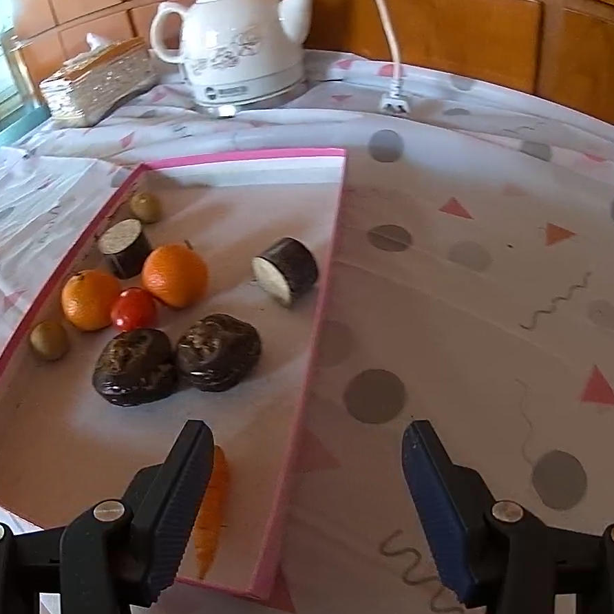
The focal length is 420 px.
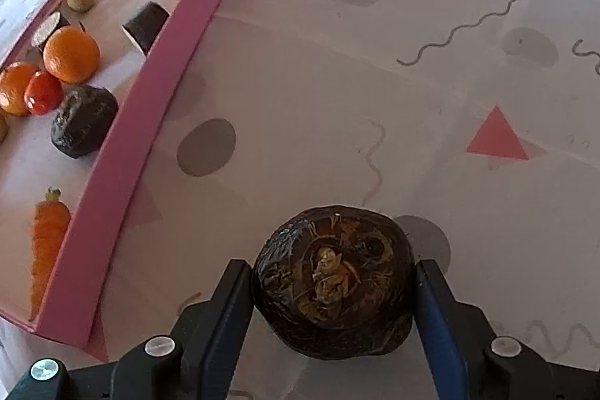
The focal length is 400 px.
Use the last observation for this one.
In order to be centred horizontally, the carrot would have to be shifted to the right.
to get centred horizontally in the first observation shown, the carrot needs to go right.
